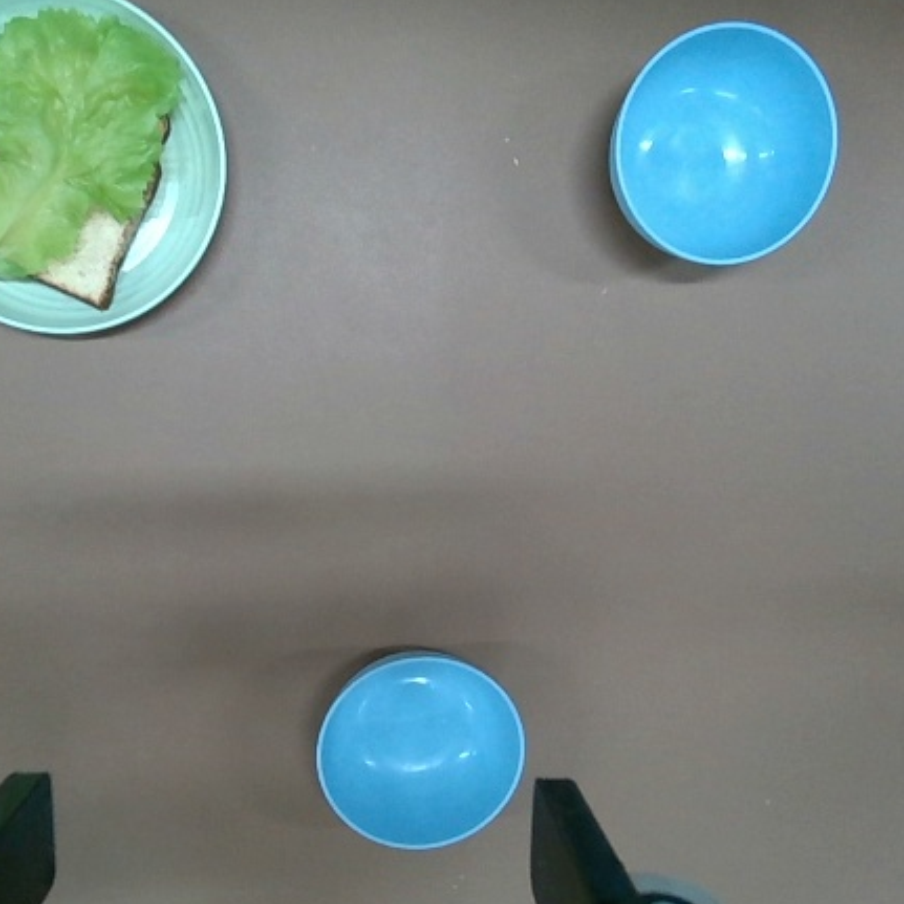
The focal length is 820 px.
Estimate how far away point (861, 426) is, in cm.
55.6
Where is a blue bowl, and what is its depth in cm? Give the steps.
Position in the image: (726, 141)
Edges: (724, 24), (724, 263)
Size in pixels = 263 - 24 = 239 px
Physical size ≈ 13.5 cm
Depth = focal length × physical size / size in pixels = 820 × 13.5 / 239 = 46.3 cm
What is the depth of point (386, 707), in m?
0.558
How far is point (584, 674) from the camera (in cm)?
57.4
